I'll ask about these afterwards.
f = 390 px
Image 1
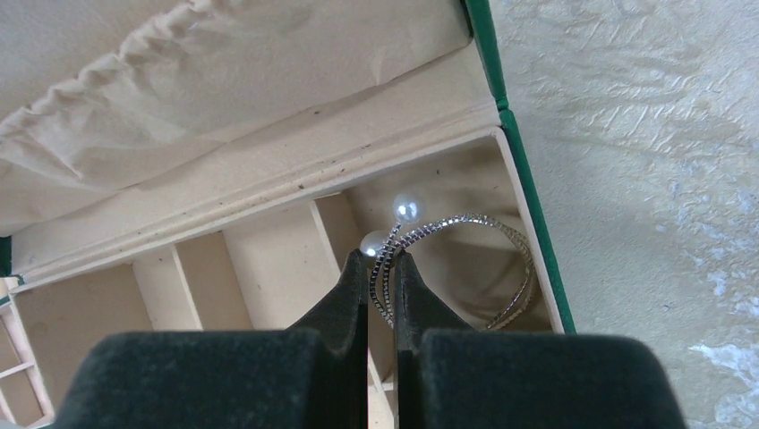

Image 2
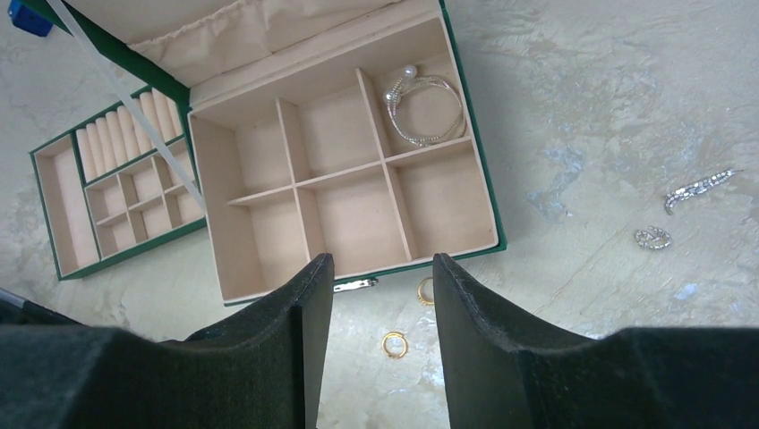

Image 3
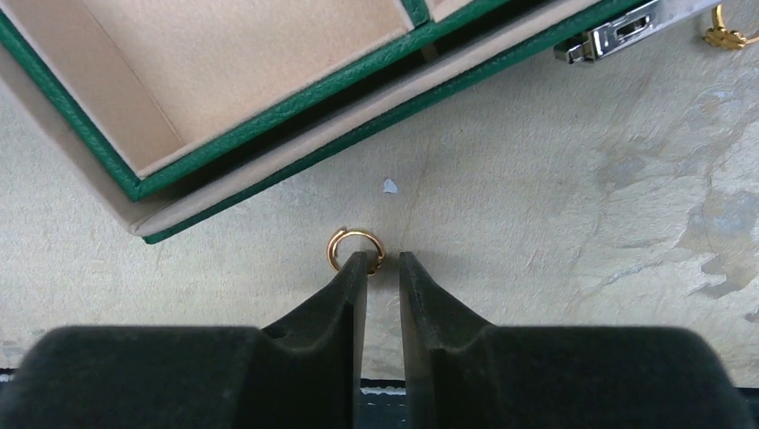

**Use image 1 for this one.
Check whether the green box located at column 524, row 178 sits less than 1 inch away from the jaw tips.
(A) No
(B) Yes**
A

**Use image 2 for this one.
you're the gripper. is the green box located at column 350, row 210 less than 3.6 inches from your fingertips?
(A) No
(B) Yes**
A

